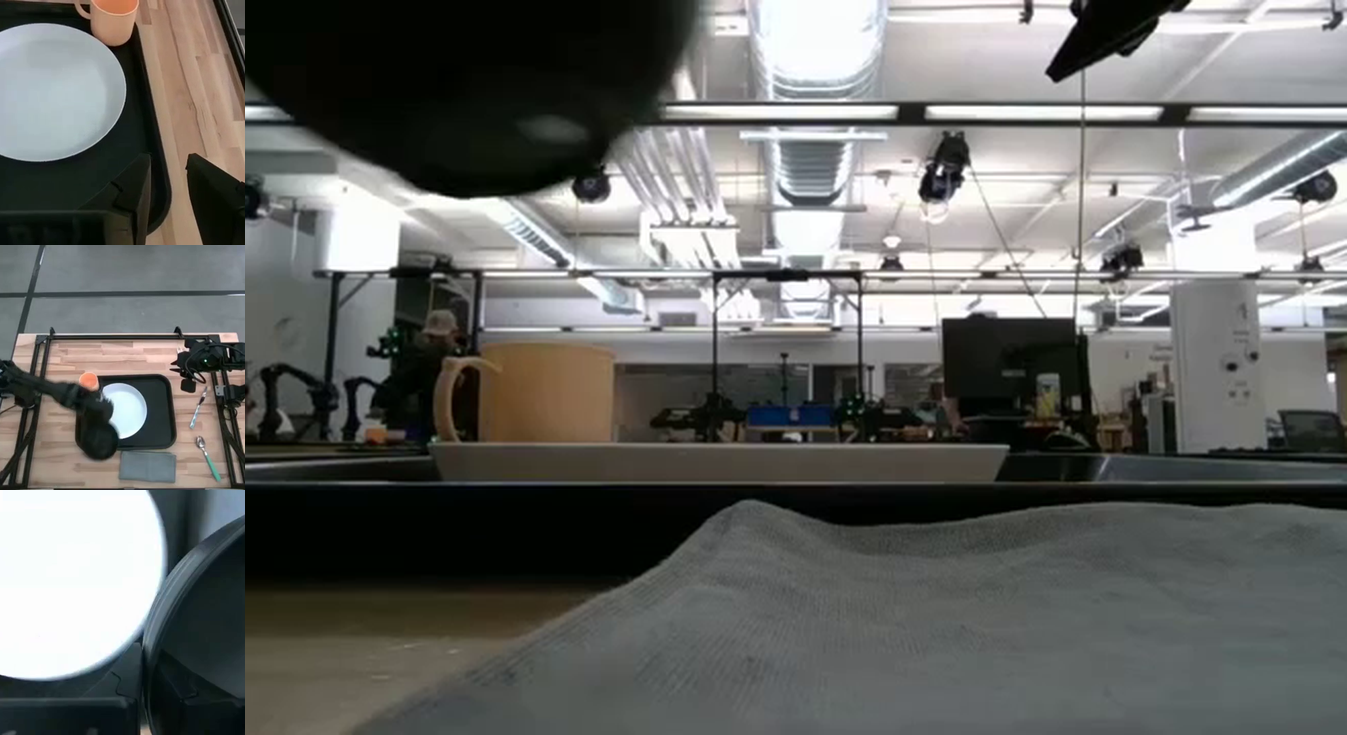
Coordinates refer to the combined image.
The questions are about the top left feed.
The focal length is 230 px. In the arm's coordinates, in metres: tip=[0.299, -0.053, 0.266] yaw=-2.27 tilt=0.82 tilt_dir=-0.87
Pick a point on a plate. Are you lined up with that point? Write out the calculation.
Plate: at (40, 93)
Going straight down, the gripper lands at: (126, 214)
Gap right in the image: about -0.157 m
Gap up in the image: about 0.190 m
Image right, in the arm's axes = (cos(yaw), sin(yaw)) = (cos(-2.27), sin(-2.27)) = (-0.644, -0.765)
Image up, in the arm's axes = (-sin(yaw), cos(yaw)) = (0.765, -0.644)
Move = gap right * image right + gap up * image up = -0.157 * (-0.644, -0.765) + 0.190 * (0.765, -0.644) = (0.246, -0.002) m
Target = tip + move = (0.299, -0.053) + (0.246, -0.002) = (0.545, -0.055) m
Length of the move = sqrt(0.246^2 + (-0.002)^2) = 0.246 m
Lined up (within 0.02 m)? 0.246 >= 0.02, so no
